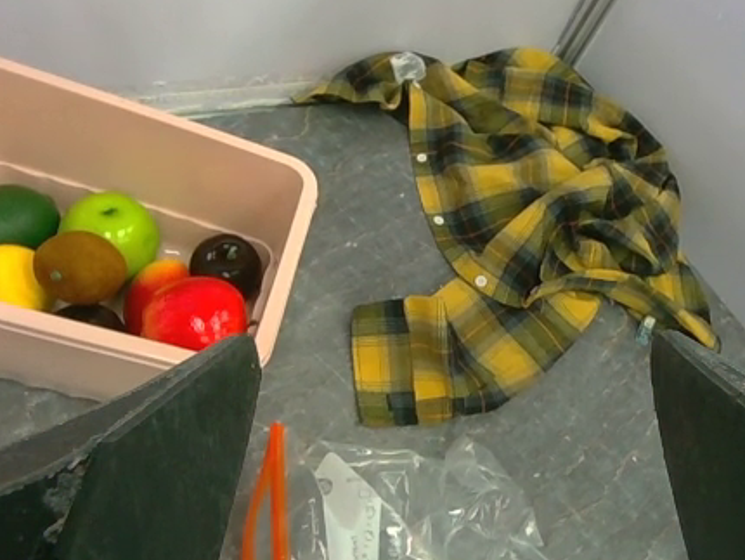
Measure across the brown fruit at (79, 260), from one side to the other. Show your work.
True size ≈ 5.4 cm
Opposite edges: (79, 231), (79, 304)
Apparent size = 304 - 231 = 73 px
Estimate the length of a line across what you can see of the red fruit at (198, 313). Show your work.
True size ≈ 6.7 cm
Opposite edges: (144, 313), (245, 313)
Apparent size = 245 - 144 = 101 px
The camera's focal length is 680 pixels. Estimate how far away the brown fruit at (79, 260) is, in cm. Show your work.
Distance from the camera = focal length * true size / apparent size = 680 * 5.4 / 73 = 50.3 cm
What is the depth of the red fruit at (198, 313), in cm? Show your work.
Distance from the camera = focal length * true size / apparent size = 680 * 6.7 / 101 = 45.1 cm
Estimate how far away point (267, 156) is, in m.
0.565
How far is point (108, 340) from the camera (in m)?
0.420
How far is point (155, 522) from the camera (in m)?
0.098
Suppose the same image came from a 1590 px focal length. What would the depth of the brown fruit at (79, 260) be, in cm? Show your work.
Distance from the camera = focal length * true size / apparent size = 1590 * 5.4 / 73 = 117.6 cm
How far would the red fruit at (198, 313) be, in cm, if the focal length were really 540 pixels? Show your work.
Distance from the camera = focal length * true size / apparent size = 540 * 6.7 / 101 = 35.8 cm
